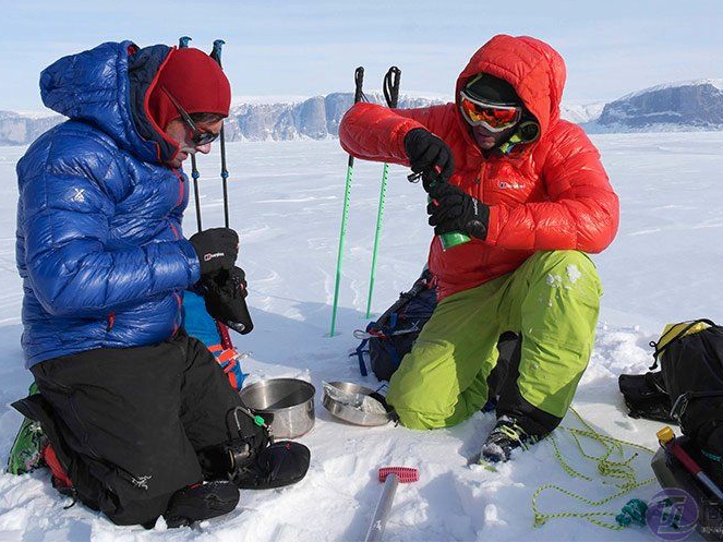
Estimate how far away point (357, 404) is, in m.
2.900
